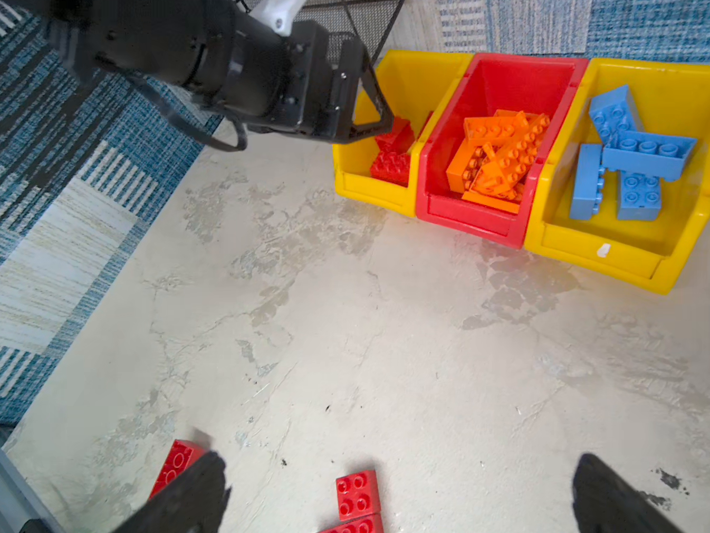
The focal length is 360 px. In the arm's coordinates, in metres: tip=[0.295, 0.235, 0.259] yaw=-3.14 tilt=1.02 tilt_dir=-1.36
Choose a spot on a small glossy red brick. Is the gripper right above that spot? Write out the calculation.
Small glossy red brick: at (357, 486)
Where the gripper would land: (490, 491)
Gap right in the image ≈ -0.111 m
Gap up in the image ≈ 0.005 m
Image right, in the arm's axes = (cos(yaw), sin(yaw)) = (cos(-3.14), sin(-3.14)) = (-1.000, -0.002)
Image up, in the arm's axes = (-sin(yaw), cos(yaw)) = (0.002, -1.000)
Move = gap right · image right + gap up · image up = -0.111 · (-1.000, -0.002) + 0.005 · (0.002, -1.000) = (0.111, -0.005) m
New position = tip + move = (0.295, 0.235) + (0.111, -0.005) = (0.406, 0.230) m
Length of the move = √(0.111² + (-0.005)²) = 0.111 m
Lined up (within 0.02 m)? 0.111 ≥ 0.02, so no
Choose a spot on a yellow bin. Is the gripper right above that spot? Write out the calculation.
Yellow bin: at (687, 100)
Where the gripper would land: (490, 491)
Gap right in the image ≈ 0.219 m
Gap up in the image ≈ 0.285 m
Image right, in the arm's axes = (cos(yaw), sin(yaw)) = (cos(-3.14), sin(-3.14)) = (-1.000, -0.002)
Image up, in the arm's axes = (-sin(yaw), cos(yaw)) = (0.002, -1.000)
Move = gap right · image right + gap up · image up = 0.219 · (-1.000, -0.002) + 0.285 · (0.002, -1.000) = (-0.218, -0.285) m
New position = tip + move = (0.295, 0.235) + (-0.218, -0.285) = (0.077, -0.050) m
Length of the move = √((-0.218)² + (-0.285)²) = 0.359 m
Lined up (within 0.02 m)? 0.359 ≥ 0.02, so no
